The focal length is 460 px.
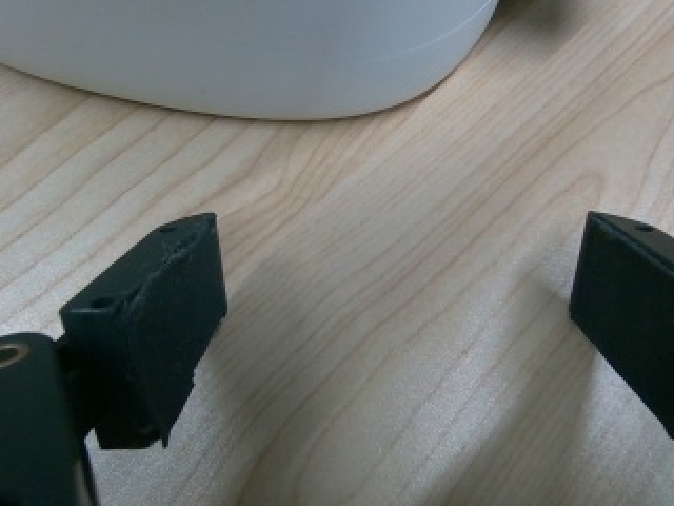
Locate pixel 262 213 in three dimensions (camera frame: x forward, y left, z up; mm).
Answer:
(114, 18, 10)

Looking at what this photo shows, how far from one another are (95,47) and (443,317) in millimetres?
103

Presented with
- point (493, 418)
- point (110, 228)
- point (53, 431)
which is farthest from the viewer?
point (110, 228)

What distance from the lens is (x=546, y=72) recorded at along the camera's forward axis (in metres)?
0.13

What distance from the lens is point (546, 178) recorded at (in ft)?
0.37

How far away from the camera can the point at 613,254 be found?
0.08 meters

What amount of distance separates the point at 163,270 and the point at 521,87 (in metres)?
0.11

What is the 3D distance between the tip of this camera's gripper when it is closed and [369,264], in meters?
0.01

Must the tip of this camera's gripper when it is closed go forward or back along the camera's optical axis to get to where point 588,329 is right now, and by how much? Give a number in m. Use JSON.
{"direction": "back", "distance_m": 0.020}

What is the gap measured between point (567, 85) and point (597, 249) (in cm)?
6.8

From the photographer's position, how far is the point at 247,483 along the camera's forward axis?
89mm

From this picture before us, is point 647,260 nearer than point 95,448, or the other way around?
point 647,260

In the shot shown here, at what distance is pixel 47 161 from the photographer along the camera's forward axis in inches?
4.83

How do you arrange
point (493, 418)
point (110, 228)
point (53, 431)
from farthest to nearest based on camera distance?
1. point (110, 228)
2. point (493, 418)
3. point (53, 431)

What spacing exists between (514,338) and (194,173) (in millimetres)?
87

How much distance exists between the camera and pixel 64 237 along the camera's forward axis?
0.373 feet

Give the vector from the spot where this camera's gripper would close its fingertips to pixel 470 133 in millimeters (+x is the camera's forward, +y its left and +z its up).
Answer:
(10, -18, 34)

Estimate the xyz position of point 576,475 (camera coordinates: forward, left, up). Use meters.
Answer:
(0.086, -0.047, -0.043)

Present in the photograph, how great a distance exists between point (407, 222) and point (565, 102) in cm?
6.0

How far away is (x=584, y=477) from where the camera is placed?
3.36 inches

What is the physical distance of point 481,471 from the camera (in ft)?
0.29

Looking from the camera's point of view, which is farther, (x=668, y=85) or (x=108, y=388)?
(x=668, y=85)

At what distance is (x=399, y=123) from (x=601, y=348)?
7.4cm

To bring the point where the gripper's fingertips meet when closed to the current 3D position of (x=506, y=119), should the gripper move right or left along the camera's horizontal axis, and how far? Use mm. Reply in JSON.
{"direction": "right", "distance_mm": 29}

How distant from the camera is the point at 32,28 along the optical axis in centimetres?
11.2

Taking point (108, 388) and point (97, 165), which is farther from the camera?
point (97, 165)

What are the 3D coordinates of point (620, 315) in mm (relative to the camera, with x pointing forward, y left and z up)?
(76, -50, -11)
